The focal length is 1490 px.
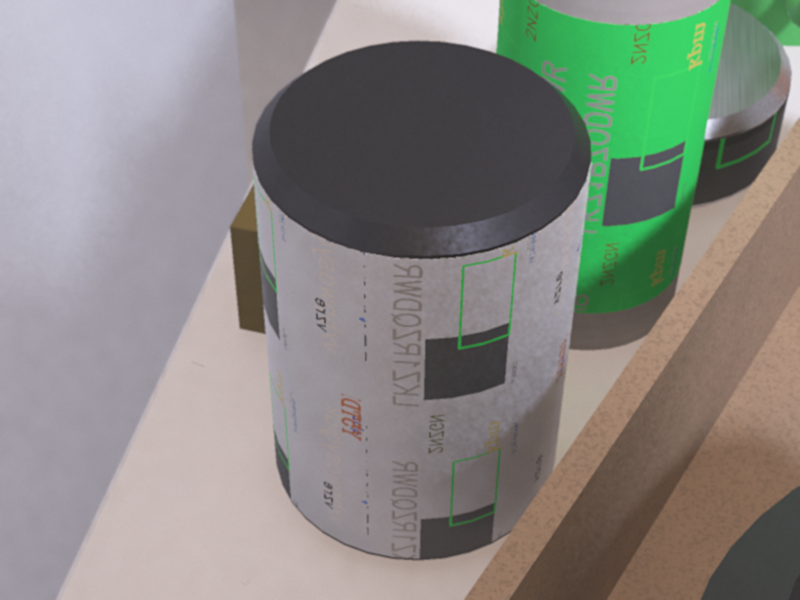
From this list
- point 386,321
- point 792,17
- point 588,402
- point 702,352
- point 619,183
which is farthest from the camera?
point 792,17

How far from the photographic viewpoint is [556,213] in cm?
30.8

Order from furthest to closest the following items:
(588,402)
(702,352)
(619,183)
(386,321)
(588,402), (619,183), (702,352), (386,321)

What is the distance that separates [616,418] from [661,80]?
97mm

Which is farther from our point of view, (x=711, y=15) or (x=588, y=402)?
(x=588, y=402)

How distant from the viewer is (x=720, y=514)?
382 millimetres

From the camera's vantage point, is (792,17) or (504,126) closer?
(504,126)

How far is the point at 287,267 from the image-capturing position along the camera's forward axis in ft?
1.050

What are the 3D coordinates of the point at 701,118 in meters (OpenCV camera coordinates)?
(0.078, -0.047, 0.386)

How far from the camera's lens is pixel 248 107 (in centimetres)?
157.5

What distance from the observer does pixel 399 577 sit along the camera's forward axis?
371 mm

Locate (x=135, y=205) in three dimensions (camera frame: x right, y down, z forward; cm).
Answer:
(-17.3, -6.2, 97.8)

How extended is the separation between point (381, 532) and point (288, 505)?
3.4cm

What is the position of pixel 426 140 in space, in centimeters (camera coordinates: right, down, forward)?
(0.6, -3.4, 32.0)

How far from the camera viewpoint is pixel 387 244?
300 millimetres

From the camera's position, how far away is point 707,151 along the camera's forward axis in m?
0.452

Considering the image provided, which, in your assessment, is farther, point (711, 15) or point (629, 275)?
point (629, 275)

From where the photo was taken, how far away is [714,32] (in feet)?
1.201

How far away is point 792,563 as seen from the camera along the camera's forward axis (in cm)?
27.8

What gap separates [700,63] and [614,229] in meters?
0.051

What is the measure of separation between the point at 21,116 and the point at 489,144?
1.696 ft

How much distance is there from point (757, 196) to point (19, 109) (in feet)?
1.678

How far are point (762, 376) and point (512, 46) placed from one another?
120mm
